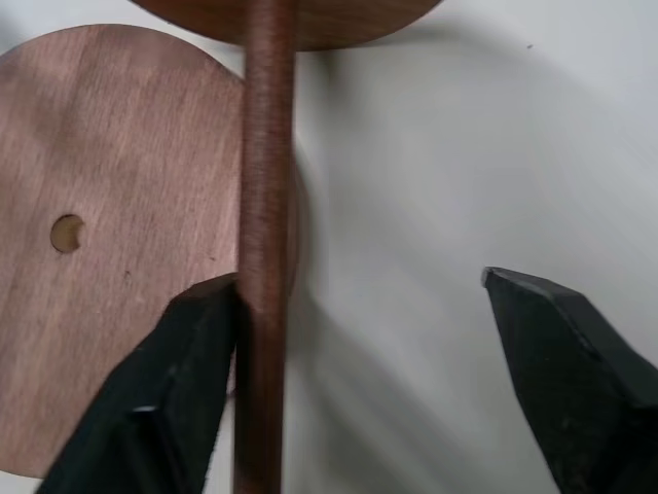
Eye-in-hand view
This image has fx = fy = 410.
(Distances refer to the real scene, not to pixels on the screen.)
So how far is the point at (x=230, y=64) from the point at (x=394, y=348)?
0.110m
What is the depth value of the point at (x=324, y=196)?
0.132m
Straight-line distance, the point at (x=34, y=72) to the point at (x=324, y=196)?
0.109m
